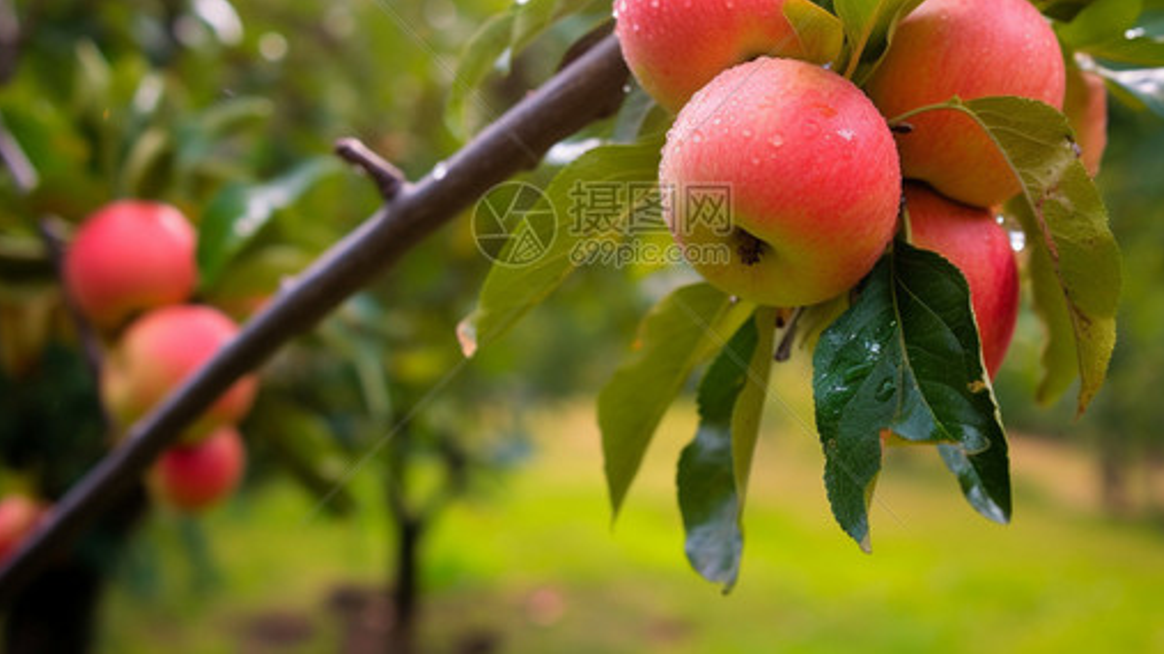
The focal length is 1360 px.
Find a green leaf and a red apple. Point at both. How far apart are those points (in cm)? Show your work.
Green leaf: at (1059, 239), depth: about 41.1 cm
Red apple: at (781, 182), depth: about 40.6 cm
Offset across the image: about 8.6 cm
Depth offset = 41.1 - 40.6 = 0.5 cm
Straight-line distance = sqrt(offset across the image^2 + depth offset^2) = sqrt(8.6^2 + 0.5^2) = 8.6 cm
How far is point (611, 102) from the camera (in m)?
0.500
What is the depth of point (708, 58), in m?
0.432
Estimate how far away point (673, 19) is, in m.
0.426
